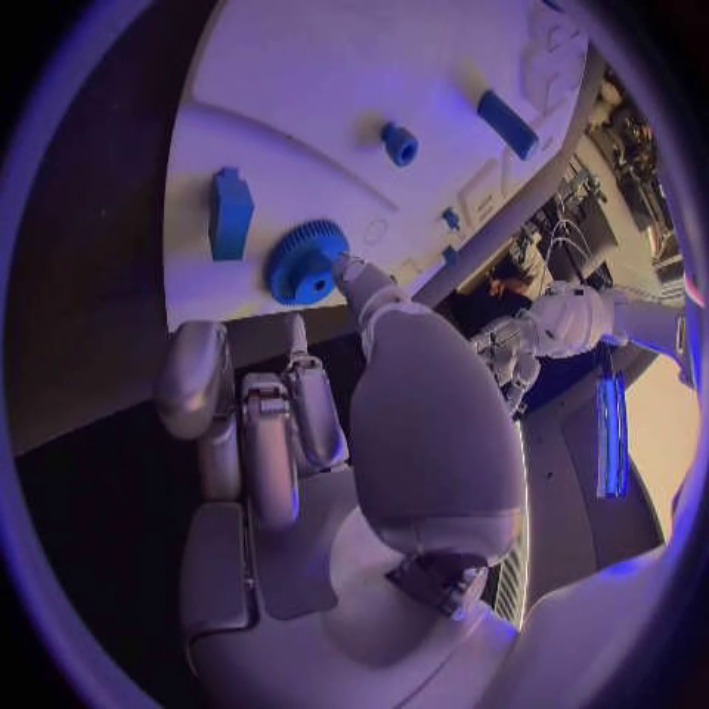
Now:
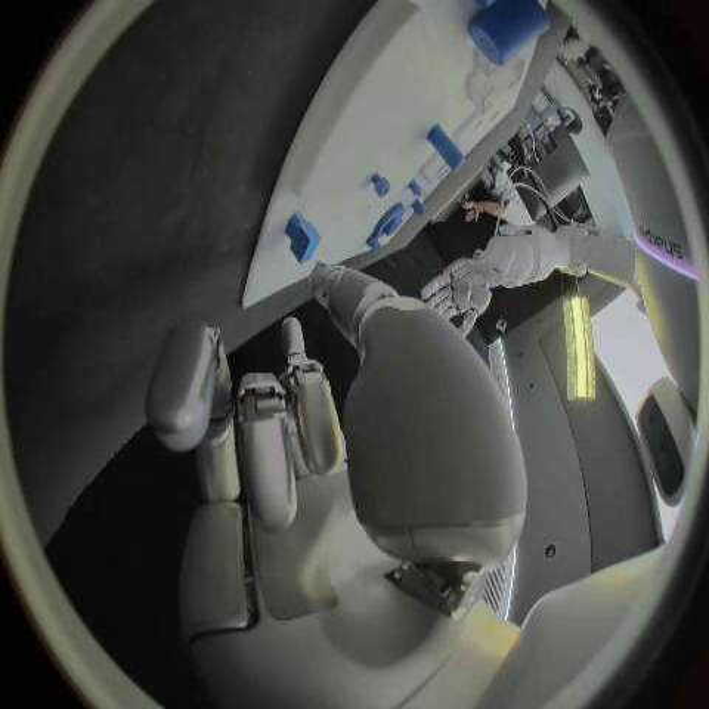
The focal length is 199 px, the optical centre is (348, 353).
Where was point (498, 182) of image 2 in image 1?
[527, 255]
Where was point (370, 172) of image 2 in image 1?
[377, 119]
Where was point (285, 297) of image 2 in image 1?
[258, 337]
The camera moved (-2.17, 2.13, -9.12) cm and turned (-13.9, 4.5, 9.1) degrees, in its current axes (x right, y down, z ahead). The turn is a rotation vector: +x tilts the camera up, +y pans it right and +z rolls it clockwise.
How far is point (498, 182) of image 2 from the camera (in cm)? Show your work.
In image 1: (527, 255)
Lens distortion: too large to triangulate
Depth by eye ≈ 107.6 cm
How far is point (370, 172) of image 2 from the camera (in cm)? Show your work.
In image 1: (377, 119)
Lens distortion: too large to triangulate
Depth by eye ≈ 13.4 cm
